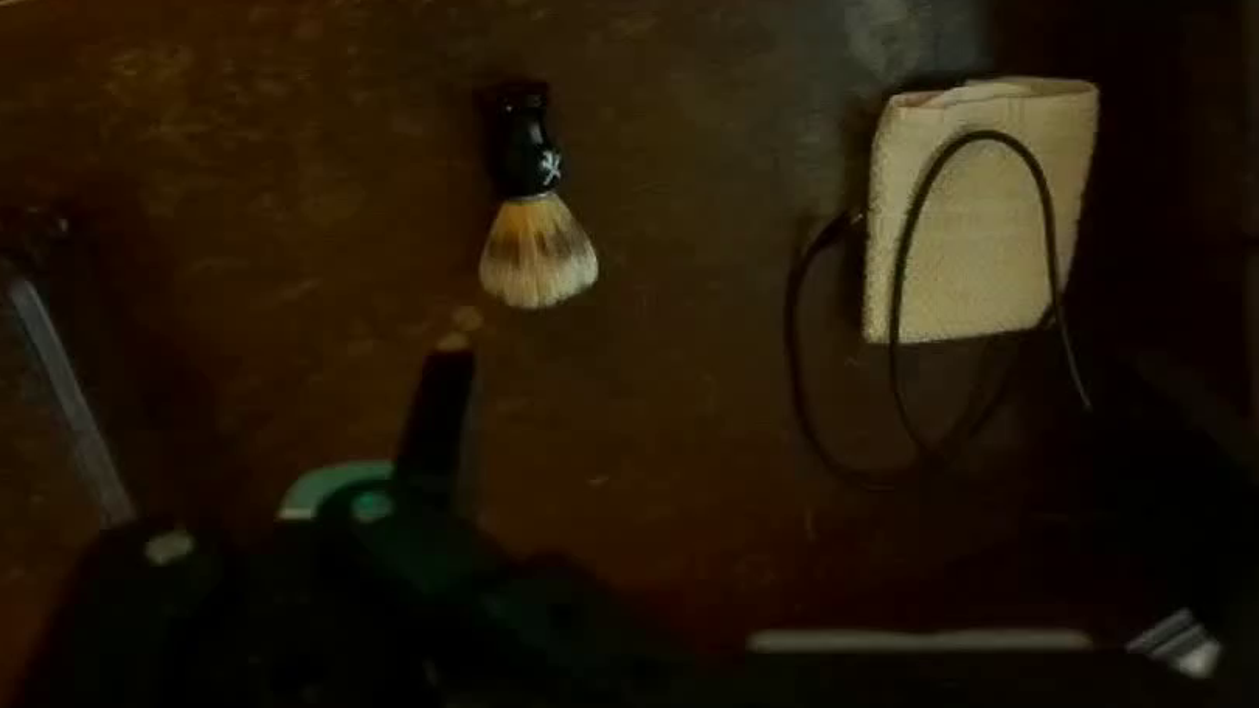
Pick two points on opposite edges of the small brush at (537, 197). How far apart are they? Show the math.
True span ≈ 10.8 cm
Edge pixels: (537, 83), (537, 308)
Span in the image = 308 - 83 = 225 px
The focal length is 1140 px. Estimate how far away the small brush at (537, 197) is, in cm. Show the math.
Depth = focal length × true span / span in the image = 1140 × 10.8 / 225 = 54.7 cm
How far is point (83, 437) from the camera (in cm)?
43.4
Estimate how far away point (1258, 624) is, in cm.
9.0
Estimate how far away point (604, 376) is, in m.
0.610
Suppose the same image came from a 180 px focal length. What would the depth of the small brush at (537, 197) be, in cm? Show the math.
Depth = focal length × true span / span in the image = 180 × 10.8 / 225 = 8.6 cm
